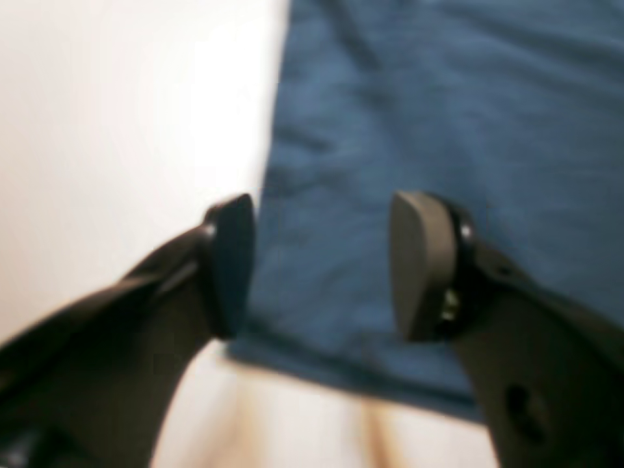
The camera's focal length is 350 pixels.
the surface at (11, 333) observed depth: 0.191 m
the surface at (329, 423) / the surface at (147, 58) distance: 0.237 m
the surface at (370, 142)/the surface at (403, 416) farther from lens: The surface at (370, 142)
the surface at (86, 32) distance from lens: 0.225 m
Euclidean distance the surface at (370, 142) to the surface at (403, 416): 0.153 m
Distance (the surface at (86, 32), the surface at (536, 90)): 0.284 m
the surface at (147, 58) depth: 0.221 m
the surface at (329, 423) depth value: 0.181 m
